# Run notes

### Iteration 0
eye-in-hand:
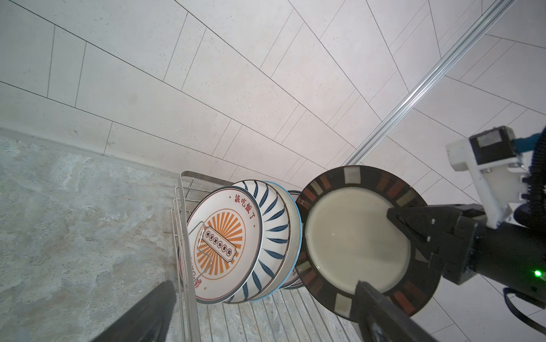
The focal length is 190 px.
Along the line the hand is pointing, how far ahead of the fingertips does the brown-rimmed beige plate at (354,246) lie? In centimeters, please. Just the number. 17.5

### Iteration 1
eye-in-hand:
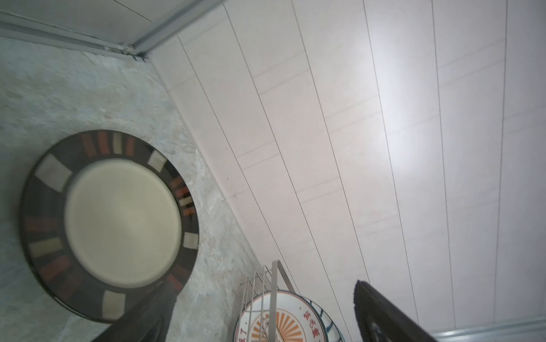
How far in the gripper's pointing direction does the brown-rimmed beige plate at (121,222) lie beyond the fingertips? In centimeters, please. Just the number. 13.6
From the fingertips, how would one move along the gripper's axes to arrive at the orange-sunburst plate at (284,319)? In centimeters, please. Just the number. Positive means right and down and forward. (+4.6, +33.0, +17.3)

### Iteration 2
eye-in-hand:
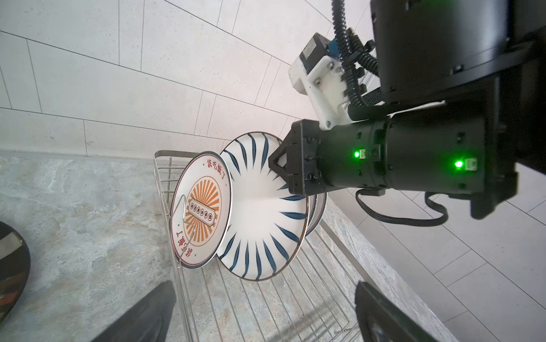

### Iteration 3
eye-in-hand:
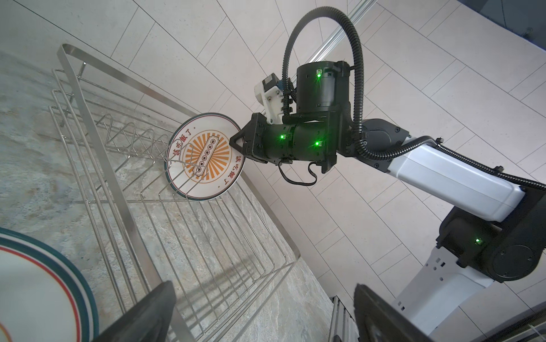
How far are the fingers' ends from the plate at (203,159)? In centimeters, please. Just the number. 34.9
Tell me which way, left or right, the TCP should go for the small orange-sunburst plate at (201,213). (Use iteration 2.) left
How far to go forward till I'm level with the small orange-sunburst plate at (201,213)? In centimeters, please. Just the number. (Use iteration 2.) 21.7
